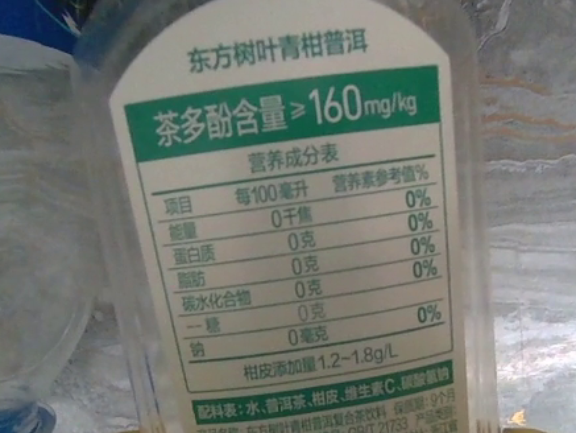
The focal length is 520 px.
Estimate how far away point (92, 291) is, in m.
0.132
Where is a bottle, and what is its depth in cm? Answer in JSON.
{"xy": [278, 95], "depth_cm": 7.4}
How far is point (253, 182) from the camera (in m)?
0.075
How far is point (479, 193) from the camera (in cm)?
12.8
